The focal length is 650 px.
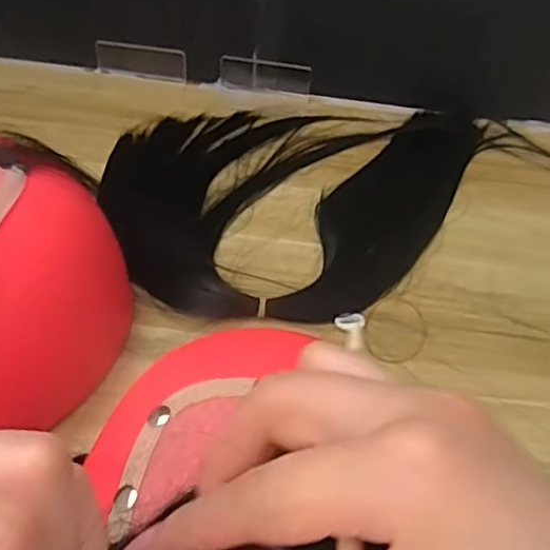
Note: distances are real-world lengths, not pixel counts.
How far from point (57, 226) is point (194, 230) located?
5.71 inches

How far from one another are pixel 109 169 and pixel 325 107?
0.200 meters

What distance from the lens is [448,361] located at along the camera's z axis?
16.33 inches

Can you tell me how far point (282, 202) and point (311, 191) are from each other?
0.026 meters

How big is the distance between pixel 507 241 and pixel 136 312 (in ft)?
0.889

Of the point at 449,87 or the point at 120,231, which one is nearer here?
the point at 120,231

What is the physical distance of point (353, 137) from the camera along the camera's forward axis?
0.552m

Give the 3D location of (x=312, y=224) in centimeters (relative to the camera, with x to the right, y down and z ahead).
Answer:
(2.8, -3.7, 47.9)

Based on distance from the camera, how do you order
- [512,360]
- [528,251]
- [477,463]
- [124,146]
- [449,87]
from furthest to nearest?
1. [449,87]
2. [124,146]
3. [528,251]
4. [512,360]
5. [477,463]

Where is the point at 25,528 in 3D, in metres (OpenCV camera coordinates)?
(-0.047, 0.047, 0.122)

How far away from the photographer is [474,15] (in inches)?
27.20

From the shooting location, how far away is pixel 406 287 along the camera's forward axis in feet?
1.466

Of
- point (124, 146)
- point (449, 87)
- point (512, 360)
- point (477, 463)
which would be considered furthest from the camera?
point (449, 87)

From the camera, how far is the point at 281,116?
56.9 cm

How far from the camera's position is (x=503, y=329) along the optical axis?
42.9 centimetres

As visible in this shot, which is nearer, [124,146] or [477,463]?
[477,463]

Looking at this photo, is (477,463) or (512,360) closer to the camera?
(477,463)

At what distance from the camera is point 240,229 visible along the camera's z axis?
474 mm

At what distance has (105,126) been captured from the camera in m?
0.533

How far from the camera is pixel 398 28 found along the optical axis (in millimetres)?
693

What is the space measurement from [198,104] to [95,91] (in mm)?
90

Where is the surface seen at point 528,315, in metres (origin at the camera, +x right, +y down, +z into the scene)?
(0.169, 0.027, 0.435)
